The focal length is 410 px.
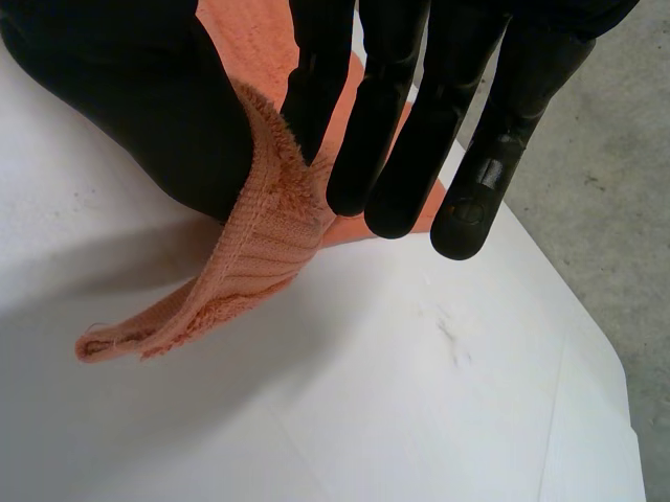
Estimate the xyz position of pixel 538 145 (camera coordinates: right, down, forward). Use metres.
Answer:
(0.290, -0.143, 0.574)

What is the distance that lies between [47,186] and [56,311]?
2.06 inches

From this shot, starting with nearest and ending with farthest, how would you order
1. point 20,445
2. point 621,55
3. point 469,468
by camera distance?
point 20,445
point 469,468
point 621,55

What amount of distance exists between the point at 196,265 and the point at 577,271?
581mm

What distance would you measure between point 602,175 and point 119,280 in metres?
0.597

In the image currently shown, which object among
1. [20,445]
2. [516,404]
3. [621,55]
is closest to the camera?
[20,445]

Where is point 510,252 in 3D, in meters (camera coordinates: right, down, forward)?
(0.214, 0.006, 0.492)

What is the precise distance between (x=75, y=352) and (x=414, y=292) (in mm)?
212

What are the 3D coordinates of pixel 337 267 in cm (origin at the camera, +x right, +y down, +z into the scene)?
(0.4, 1.2, 24.8)

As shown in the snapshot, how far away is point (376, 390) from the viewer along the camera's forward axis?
212 millimetres

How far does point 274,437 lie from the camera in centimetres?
16.1

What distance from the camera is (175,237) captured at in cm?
18.2

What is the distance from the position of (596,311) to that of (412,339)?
1.540 ft

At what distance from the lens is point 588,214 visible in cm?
56.4

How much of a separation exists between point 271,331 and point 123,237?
7.5 centimetres

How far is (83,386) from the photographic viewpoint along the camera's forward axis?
12.8 centimetres

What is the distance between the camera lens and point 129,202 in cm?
17.6

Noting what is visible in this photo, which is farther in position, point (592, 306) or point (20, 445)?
point (592, 306)

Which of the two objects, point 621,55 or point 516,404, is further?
point 621,55

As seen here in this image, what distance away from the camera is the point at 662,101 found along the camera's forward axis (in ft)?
1.616

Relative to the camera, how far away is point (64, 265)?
14.5cm

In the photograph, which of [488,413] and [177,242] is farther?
[488,413]

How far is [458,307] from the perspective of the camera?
0.320 m
